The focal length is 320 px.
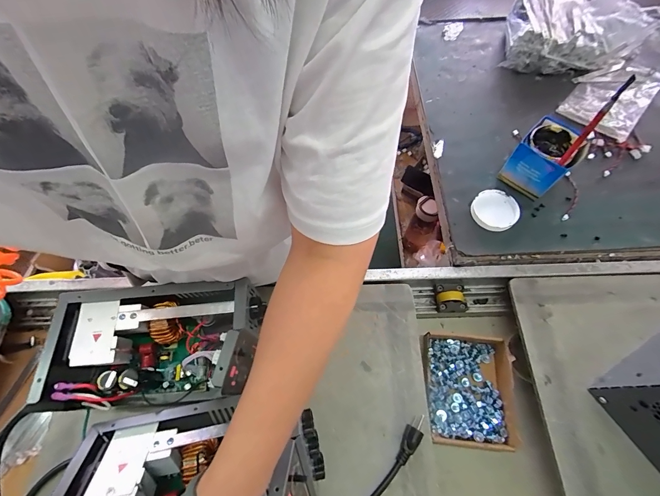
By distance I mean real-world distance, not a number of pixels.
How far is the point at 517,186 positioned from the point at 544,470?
50.1 centimetres

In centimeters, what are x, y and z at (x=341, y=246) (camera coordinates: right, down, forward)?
(0.9, -0.2, 26.0)

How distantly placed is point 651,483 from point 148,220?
2.364ft

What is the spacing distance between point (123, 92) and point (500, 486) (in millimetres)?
697

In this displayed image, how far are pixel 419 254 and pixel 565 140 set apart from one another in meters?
0.48

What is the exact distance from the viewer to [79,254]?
12.45 inches

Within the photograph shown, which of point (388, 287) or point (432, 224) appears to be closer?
point (388, 287)

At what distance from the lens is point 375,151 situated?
8.69 inches

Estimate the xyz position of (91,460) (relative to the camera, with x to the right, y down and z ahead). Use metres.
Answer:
(-0.268, 0.238, 0.355)

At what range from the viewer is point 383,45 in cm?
18.0

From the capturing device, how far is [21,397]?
56.8 cm

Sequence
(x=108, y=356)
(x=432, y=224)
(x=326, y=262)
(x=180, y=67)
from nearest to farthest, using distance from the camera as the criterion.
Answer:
1. (x=180, y=67)
2. (x=326, y=262)
3. (x=108, y=356)
4. (x=432, y=224)

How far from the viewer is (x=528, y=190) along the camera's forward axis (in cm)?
62.8

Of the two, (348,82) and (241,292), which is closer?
(348,82)

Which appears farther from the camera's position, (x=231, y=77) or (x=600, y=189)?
(x=600, y=189)

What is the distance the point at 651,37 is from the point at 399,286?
0.95m

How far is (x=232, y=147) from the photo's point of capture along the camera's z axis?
212 mm

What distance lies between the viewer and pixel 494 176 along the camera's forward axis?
667 millimetres

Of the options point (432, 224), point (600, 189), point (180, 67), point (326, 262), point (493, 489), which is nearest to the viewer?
point (180, 67)

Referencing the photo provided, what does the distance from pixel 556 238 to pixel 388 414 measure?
1.484ft

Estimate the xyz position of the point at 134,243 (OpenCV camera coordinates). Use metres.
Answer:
(-0.177, -0.004, 0.287)

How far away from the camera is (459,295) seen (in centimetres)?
58.7

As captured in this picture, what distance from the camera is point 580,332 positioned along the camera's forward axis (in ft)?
1.72
